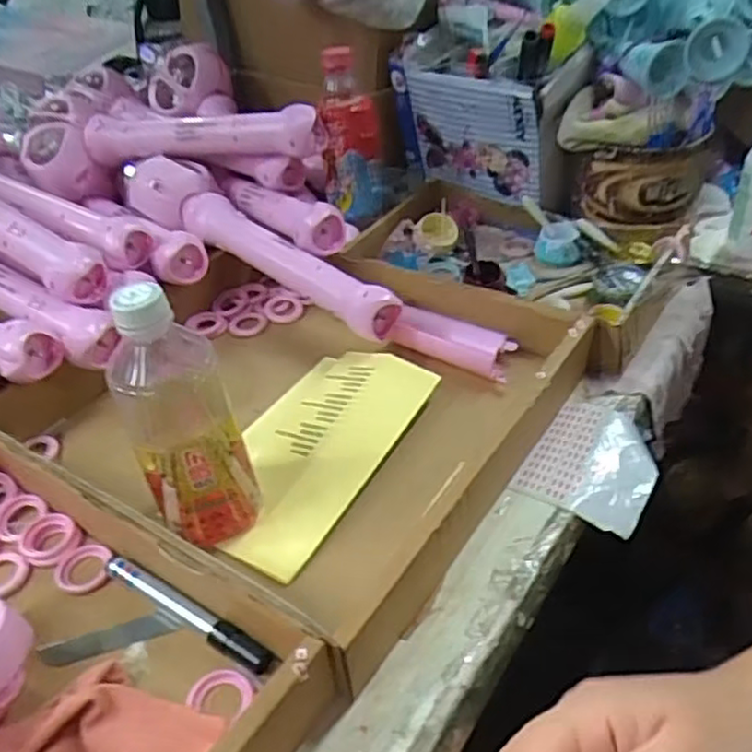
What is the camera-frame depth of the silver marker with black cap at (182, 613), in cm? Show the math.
Edges: (111, 558), (271, 668)
Real size across the line of sight ≈ 12.1 cm
Size in pixels = √((271 - 111)² + (668 - 558)²) = 194 px
Focal length ≈ 700 px
Distance = focal length · real size / size in pixels = 700 · 12.1 / 194 = 43.7 cm
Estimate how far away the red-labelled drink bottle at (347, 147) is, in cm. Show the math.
Edges: (344, 46), (360, 227)
Real size across the line of sight ≈ 19.0 cm
Size in pixels = √((360 - 344)² + (227 - 46)²) = 182 px
Distance = focal length · real size / size in pixels = 700 · 19.0 / 182 = 73.1 cm
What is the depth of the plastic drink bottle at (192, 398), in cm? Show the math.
Edges: (128, 283), (227, 540)
Real size across the line of sight ≈ 17.6 cm
Size in pixels = √((227 - 128)² + (540 - 283)²) = 275 px
Distance = focal length · real size / size in pixels = 700 · 17.6 / 275 = 44.8 cm
